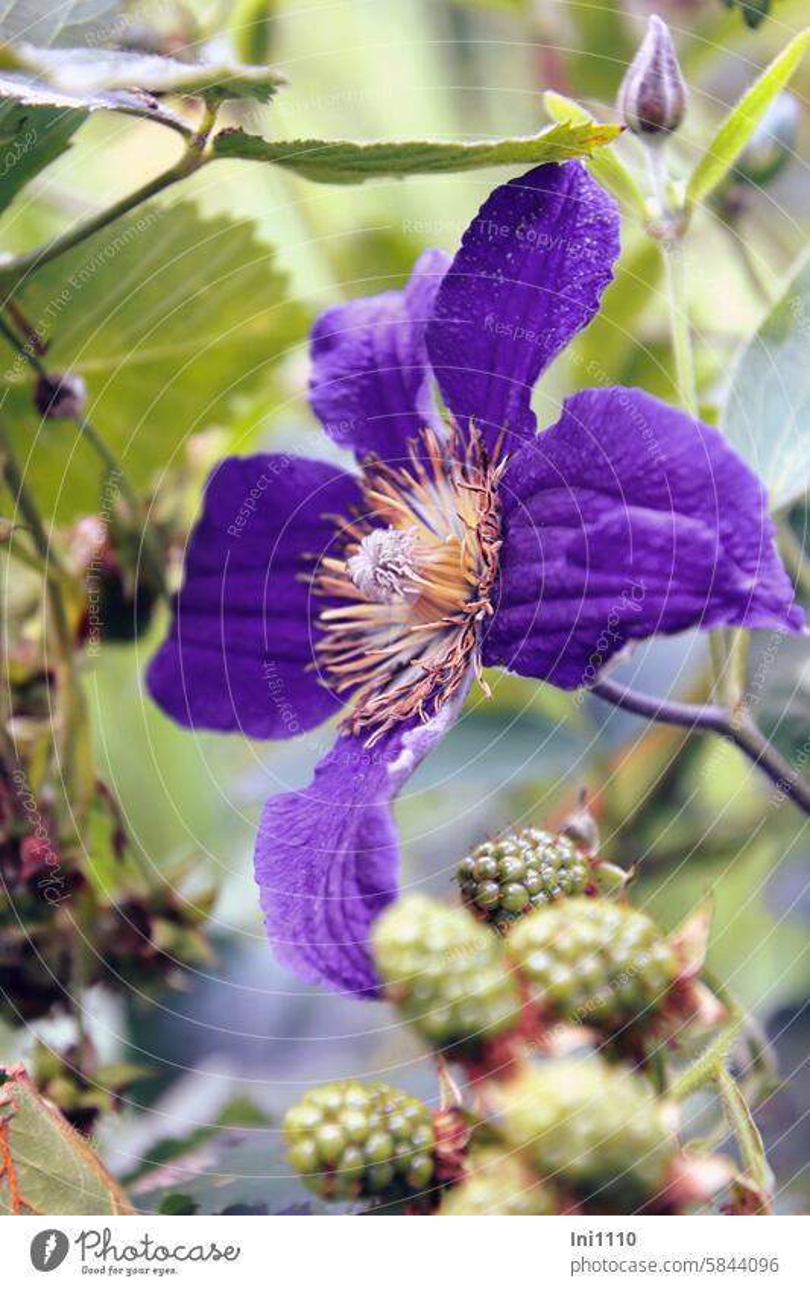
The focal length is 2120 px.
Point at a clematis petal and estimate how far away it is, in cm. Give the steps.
Location: (629, 538)
Opposite edges: (499, 599), (757, 480)
Apparent size = √((757 - 499)² + (599 - 480)²) = 284 px
Real size ≈ 2.7 cm
Distance from the camera = focal length × real size / apparent size = 2120 × 2.7 / 284 = 20.2 cm
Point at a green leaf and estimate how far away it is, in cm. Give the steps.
Location: (411, 154)
Opposite edges: (216, 154), (617, 132)
Apparent size = √((617 - 216)² + (154 - 132)²) = 402 px
Real size ≈ 4.0 cm
Distance from the camera = focal length × real size / apparent size = 2120 × 4.0 / 402 = 21.1 cm
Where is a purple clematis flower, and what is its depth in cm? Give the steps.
Location: (447, 546)
Opposite edges: (265, 916), (617, 218)
Apparent size = √((617 - 265)² + (916 - 218)²) = 782 px
Real size ≈ 8.0 cm
Distance from the camera = focal length × real size / apparent size = 2120 × 8.0 / 782 = 21.7 cm
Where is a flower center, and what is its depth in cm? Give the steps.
Location: (412, 582)
Opposite edges: (370, 740), (455, 433)
Apparent size = √((455 - 370)² + (740 - 433)²) = 319 px
Real size ≈ 3.5 cm
Distance from the camera = focal length × real size / apparent size = 2120 × 3.5 / 319 = 23.3 cm
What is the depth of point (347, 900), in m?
0.21
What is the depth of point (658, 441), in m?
0.20
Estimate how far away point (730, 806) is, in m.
0.27
